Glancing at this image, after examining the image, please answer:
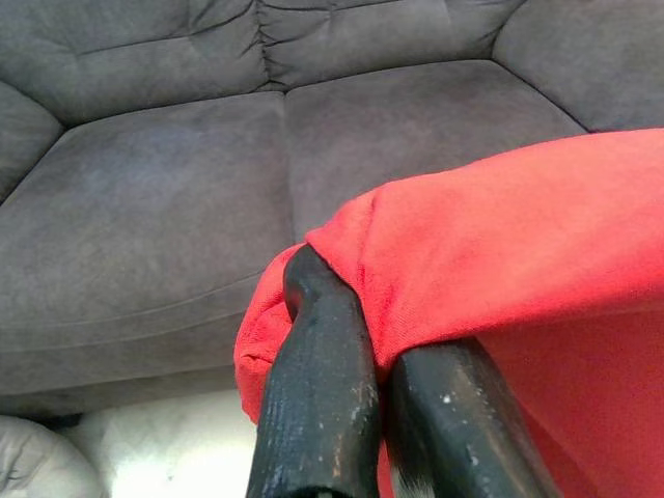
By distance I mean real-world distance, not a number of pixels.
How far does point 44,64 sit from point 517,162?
101.1 centimetres

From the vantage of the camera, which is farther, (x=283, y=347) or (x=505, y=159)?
(x=505, y=159)

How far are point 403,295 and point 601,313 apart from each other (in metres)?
0.03

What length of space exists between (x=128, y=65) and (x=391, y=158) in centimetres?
58.8

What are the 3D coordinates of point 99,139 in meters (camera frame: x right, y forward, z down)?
(-0.443, 0.789, -0.205)

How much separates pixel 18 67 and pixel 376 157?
0.73 m

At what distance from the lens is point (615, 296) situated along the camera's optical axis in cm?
6.5

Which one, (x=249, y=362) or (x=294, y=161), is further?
(x=294, y=161)

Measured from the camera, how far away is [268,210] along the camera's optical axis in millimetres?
598

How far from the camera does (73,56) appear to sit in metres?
0.82

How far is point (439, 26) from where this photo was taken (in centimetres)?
84.8

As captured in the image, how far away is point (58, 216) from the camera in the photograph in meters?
0.61

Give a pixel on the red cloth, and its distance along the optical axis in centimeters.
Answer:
(519, 240), 7.1 centimeters

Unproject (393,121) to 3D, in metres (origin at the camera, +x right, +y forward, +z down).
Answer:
(0.097, 0.686, -0.206)

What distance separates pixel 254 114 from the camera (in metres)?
0.79

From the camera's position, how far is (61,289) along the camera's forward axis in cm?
55.3

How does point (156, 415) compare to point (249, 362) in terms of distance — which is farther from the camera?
point (156, 415)

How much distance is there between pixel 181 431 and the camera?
834 mm
